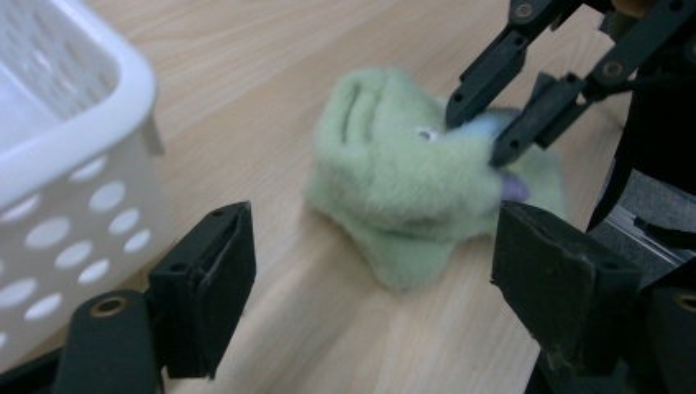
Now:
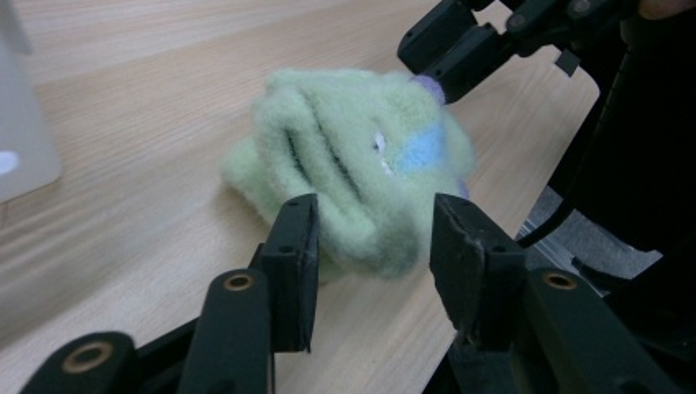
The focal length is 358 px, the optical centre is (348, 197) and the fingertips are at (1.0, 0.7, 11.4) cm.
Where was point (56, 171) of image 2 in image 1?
[173, 234]
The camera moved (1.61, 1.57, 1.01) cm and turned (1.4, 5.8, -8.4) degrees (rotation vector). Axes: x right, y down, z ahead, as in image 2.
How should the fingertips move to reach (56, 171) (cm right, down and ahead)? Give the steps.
Same point in image 1: (173, 234)
Lens distortion: small
With the camera's turn undone = (173, 234) rotated by (-1.4, -5.8, 8.4) degrees = (121, 215)
Parallax in x = 121 − 56 = 65 px
Pixels from centre = 121 − 348 = -227 px
Depth = (focal length × move right − pixels from centre × move ahead) ÷ parallax = (358 × 1.61 − (-227) × 1.01) ÷ 65 = (576.38 − (-229.27)) ÷ 65 = 805.65 ÷ 65 = 12.4 cm
Right of the camera = (x − centre x) × depth ÷ focal length = (56 − 348) × 12.4 ÷ 358 = -10.1 cm
Down from the camera = (y − centre y) × depth ÷ focal length = (171 − 197) × 12.4 ÷ 358 = -0.9 cm
Offset = (right, down, depth) − fingertips = (-10.1, -0.9, 12.4) − (1.0, 0.7, 11.4) = (-11.1, -1.6, 1.0) cm
Between the fingers? no
